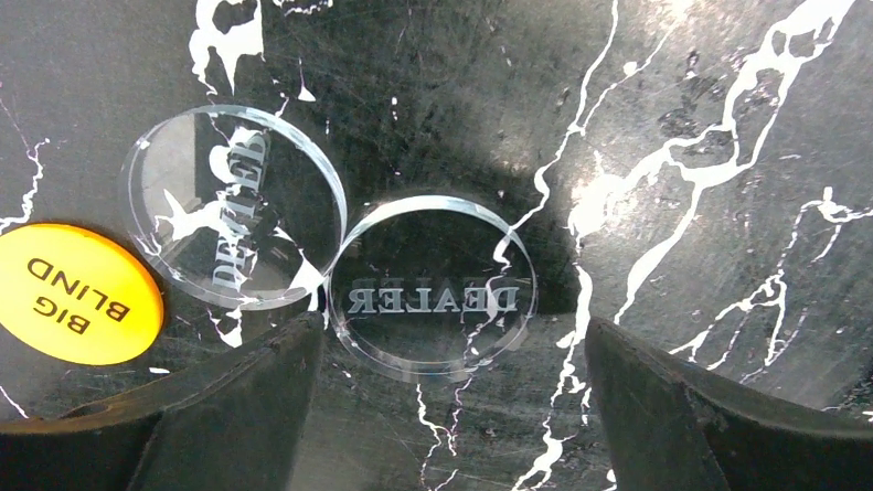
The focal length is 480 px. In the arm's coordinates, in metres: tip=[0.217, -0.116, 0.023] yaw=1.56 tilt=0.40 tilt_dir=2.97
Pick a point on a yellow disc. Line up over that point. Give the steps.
Yellow disc: at (80, 300)
Going straight down, the gripper lands at: (450, 314)
Error right in the image: about -0.112 m
Error up in the image: about 0.011 m
Image right, in the arm's axes = (cos(yaw), sin(yaw)) = (cos(1.56), sin(1.56)) = (0.011, 1.000)
Image up, in the arm's axes = (-sin(yaw), cos(yaw)) = (-1.000, 0.011)
Move = error right * image right + error up * image up = -0.112 * (0.011, 1.000) + 0.011 * (-1.000, 0.011) = (-0.012, -0.112) m
Target = tip + move = (0.217, -0.116) + (-0.012, -0.112) = (0.205, -0.228) m
Distance to move = sqrt((-0.012)^2 + (-0.112)^2) = 0.113 m
Lined up already (within 0.02 m)? 0.113 >= 0.02, so no
